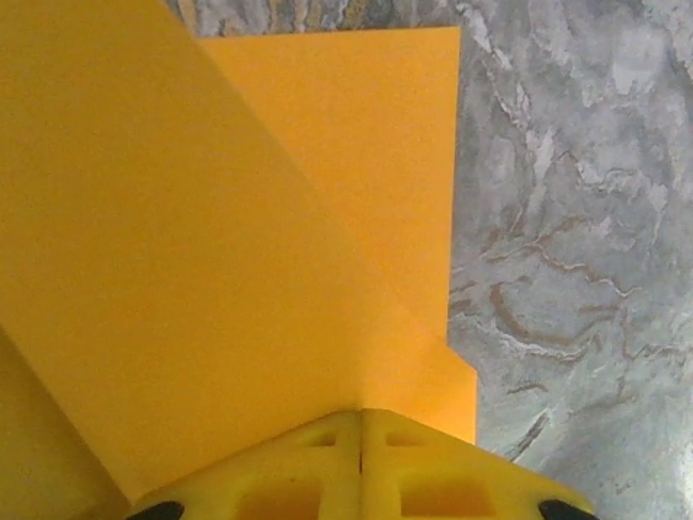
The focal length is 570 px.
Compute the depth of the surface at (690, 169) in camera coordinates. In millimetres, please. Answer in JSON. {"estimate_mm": 157}
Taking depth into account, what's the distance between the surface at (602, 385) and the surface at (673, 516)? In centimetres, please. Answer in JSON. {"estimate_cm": 15.2}
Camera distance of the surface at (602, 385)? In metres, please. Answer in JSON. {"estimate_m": 0.161}
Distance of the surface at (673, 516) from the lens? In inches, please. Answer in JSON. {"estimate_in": 10.4}
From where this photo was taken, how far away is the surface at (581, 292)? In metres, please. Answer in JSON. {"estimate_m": 0.135}
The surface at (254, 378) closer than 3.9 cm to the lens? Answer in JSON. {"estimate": false}
